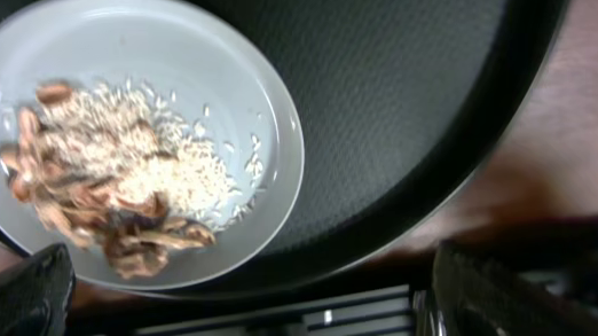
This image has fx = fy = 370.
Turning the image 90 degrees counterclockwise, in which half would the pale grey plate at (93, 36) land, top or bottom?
bottom
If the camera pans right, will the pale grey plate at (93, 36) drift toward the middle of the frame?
no
